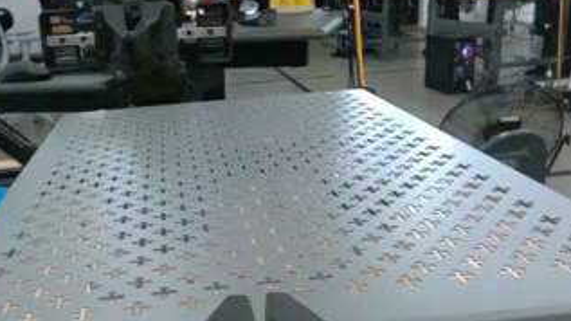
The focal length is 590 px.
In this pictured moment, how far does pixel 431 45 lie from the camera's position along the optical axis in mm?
5308

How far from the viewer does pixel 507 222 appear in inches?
8.35

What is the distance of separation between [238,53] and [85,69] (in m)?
0.517

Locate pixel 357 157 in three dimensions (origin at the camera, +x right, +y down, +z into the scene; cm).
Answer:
(3.4, -0.1, 29.2)

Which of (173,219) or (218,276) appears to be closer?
(218,276)

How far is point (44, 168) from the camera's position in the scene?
29.6cm

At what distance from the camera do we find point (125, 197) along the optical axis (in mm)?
250

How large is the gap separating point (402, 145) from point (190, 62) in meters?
0.337

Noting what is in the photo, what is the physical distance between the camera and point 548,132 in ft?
9.205

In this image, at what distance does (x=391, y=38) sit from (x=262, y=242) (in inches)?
247.22

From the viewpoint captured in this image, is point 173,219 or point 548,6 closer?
point 173,219

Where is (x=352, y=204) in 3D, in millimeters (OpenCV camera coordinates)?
(25, 18, 234)

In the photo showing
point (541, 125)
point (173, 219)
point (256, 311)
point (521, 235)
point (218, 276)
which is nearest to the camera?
point (256, 311)

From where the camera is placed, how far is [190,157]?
0.305 m

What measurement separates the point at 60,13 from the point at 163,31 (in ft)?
0.351

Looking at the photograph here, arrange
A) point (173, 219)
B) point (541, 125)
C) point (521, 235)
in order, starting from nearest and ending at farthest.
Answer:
point (521, 235)
point (173, 219)
point (541, 125)

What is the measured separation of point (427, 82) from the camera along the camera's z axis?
5410 mm

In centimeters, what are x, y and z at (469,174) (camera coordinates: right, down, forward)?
(7.7, 0.7, 26.1)

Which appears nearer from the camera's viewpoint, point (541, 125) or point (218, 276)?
point (218, 276)

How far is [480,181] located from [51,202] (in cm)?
18.2

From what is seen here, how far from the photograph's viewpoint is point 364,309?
159 millimetres

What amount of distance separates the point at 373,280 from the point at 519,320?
0.129ft

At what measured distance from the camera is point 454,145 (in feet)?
0.996
